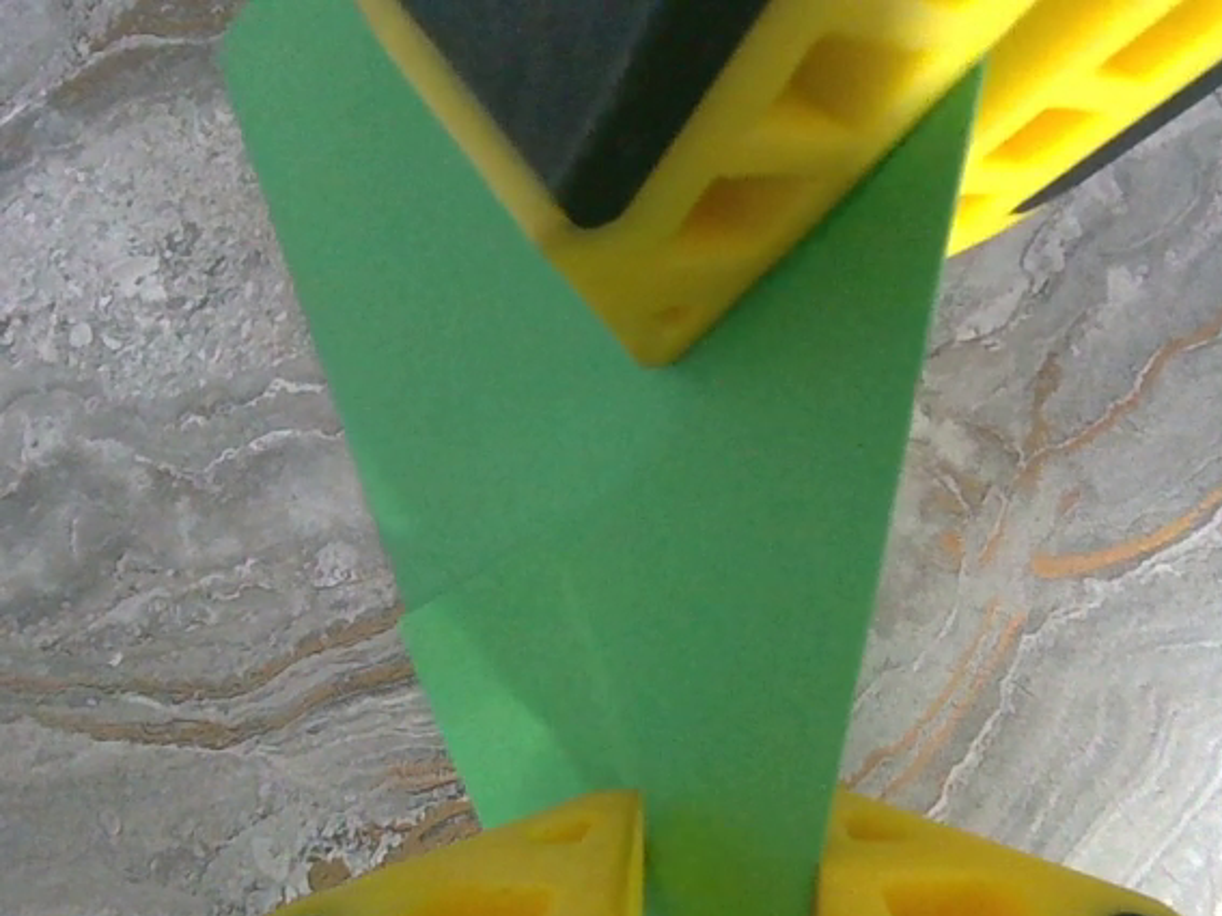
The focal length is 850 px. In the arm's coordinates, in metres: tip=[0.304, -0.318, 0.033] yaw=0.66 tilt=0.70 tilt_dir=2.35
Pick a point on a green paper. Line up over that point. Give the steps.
Green paper: pixel (634, 550)
Going straight down, the gripper lands at: (712, 836)
Offset right in the picture: about -0.007 m
Offset up in the picture: about 0.031 m
Picture right, in the arm's axes = (cos(yaw), sin(yaw)) = (cos(0.66), sin(0.66)) = (0.790, 0.613)
Picture up, in the arm's axes = (-sin(yaw), cos(yaw)) = (-0.613, 0.790)
Move = offset right * picture right + offset up * picture up = -0.007 * (0.790, 0.613) + 0.031 * (-0.613, 0.790) = (-0.025, 0.020) m
New position = tip + move = (0.304, -0.318) + (-0.025, 0.020) = (0.279, -0.298) m
Distance to move = sqrt((-0.025)^2 + 0.020^2) = 0.032 m
Lined up before the move (within 0.02 m)? 0.032 >= 0.02, so no
